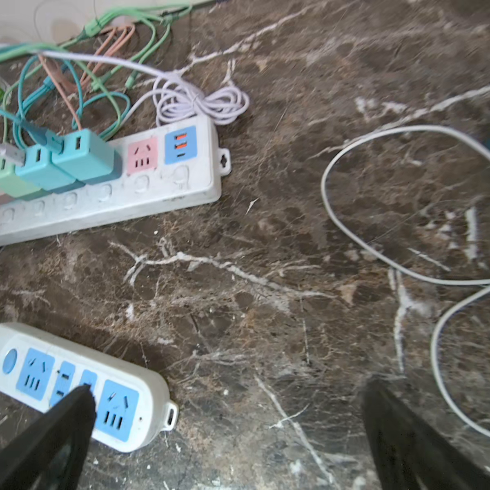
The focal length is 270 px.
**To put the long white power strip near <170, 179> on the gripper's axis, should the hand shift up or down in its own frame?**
up

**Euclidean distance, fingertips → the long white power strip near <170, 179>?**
20.2cm

